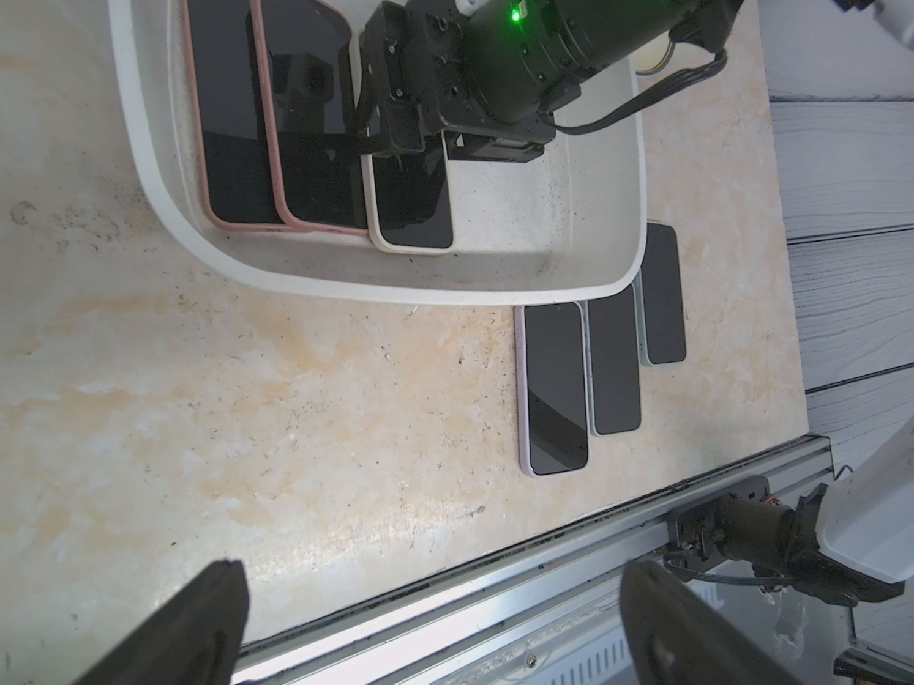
**If the end effector travels 30 centimeters straight along where it's pointed, does it stop short of the cream-cased phone seen at (411,205)? (yes/no)**
no

**left/right + up/down from the tool axis to the cream-cased phone seen at (411,205)**
left 0.4 centimeters, then up 3.0 centimeters

